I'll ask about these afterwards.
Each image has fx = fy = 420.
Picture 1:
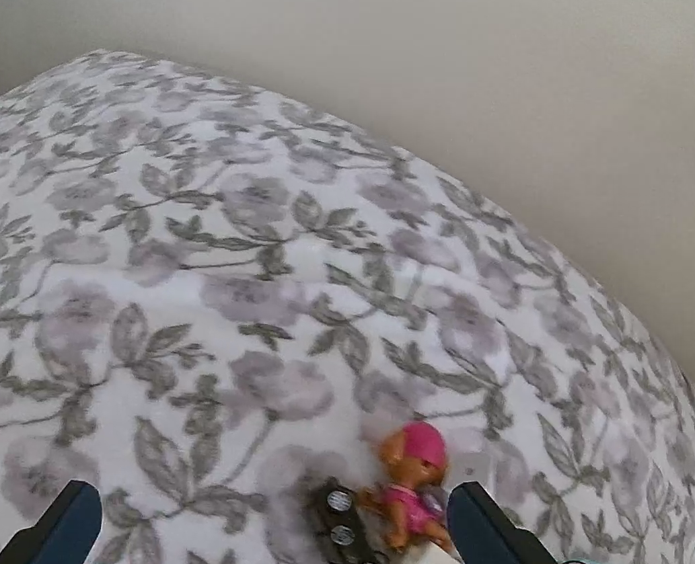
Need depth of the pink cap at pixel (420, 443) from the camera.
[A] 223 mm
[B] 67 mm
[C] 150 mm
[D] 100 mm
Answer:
A
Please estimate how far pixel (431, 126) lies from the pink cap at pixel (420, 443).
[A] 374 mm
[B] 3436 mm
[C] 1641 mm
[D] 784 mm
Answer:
A
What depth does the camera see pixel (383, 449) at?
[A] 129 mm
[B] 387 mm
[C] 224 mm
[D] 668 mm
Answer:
C
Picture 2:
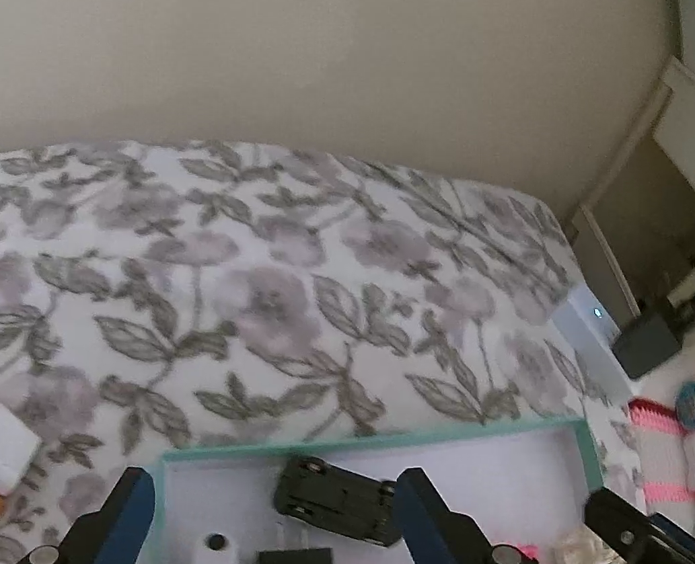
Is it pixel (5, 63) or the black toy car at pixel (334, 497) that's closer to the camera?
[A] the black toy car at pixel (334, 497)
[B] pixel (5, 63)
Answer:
A
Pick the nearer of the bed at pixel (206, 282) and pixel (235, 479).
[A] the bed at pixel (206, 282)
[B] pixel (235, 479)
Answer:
B
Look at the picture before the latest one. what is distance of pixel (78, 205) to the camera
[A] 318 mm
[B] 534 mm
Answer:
A
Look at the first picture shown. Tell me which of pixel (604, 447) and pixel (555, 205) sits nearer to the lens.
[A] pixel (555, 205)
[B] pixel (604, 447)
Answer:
B
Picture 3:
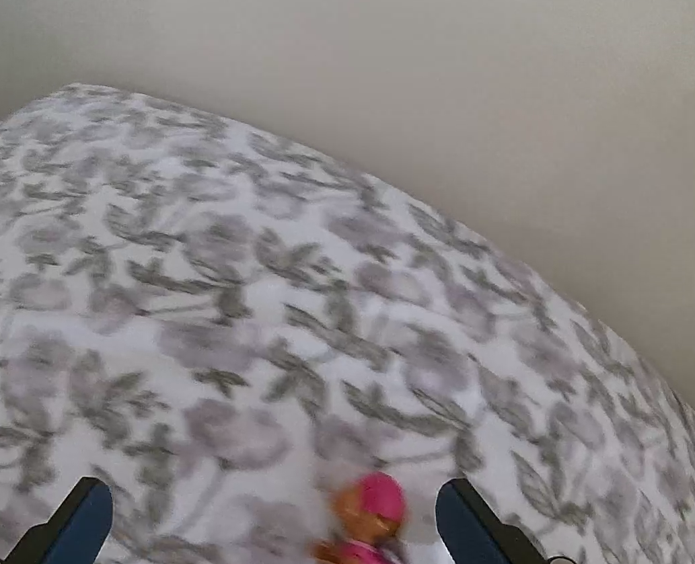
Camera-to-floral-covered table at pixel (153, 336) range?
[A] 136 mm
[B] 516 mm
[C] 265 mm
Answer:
C
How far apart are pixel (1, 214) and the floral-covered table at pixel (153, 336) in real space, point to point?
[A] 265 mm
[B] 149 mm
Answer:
A
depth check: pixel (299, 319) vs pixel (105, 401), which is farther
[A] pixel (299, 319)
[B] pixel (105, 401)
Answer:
A
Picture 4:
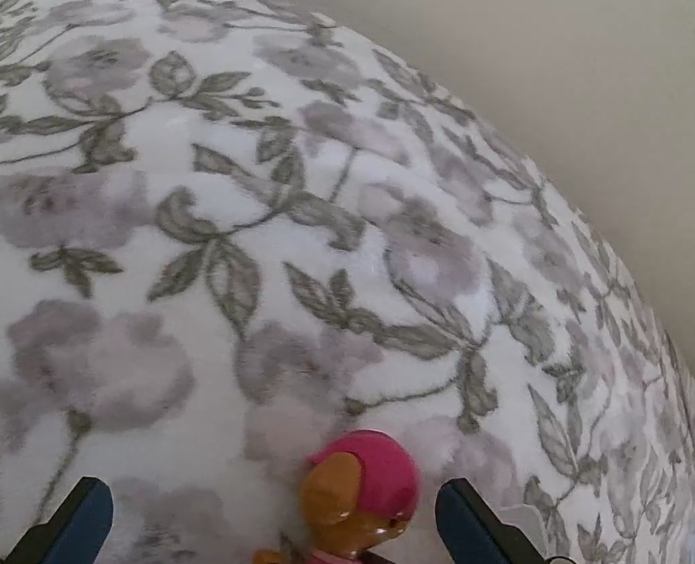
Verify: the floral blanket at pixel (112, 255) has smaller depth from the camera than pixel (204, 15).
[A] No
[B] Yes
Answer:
B
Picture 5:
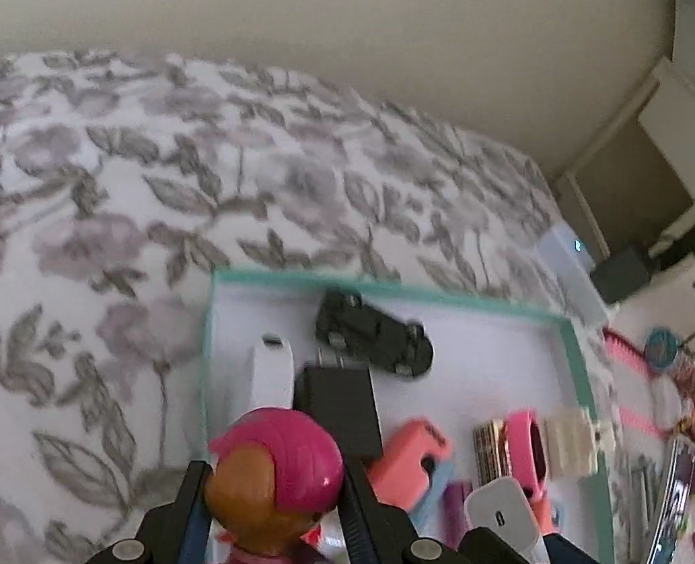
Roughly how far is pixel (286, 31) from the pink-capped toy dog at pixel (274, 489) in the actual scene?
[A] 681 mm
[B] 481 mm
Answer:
B
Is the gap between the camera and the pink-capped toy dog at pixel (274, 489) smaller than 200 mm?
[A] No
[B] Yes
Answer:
B
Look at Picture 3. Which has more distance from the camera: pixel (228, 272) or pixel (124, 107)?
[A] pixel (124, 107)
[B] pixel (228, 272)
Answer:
A
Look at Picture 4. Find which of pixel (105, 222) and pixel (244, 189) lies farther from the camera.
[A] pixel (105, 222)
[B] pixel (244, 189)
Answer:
B
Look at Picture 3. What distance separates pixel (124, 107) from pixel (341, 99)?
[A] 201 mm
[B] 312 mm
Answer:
B
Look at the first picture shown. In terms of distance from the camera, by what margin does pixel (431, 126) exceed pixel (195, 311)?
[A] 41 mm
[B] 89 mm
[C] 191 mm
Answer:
C
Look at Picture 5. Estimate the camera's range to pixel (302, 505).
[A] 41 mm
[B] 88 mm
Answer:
B
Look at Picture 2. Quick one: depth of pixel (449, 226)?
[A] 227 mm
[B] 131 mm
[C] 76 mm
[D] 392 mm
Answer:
D
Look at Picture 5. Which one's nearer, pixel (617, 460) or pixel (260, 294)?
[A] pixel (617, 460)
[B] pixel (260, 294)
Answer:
B
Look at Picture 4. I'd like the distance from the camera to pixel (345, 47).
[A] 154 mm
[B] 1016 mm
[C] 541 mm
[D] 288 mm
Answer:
D
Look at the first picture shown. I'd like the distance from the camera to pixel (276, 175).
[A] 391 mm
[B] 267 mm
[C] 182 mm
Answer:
A
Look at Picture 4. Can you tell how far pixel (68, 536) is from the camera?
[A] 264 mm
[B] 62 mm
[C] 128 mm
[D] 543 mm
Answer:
B
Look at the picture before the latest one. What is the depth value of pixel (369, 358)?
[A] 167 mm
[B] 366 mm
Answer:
A
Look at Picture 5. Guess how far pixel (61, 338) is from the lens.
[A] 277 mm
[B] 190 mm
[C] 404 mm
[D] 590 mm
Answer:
B
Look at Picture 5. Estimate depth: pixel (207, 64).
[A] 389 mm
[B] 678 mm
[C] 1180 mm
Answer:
A
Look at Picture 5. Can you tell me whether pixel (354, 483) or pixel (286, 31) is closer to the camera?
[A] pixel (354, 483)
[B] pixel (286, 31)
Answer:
A
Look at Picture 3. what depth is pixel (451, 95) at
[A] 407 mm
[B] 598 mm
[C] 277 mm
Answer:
A
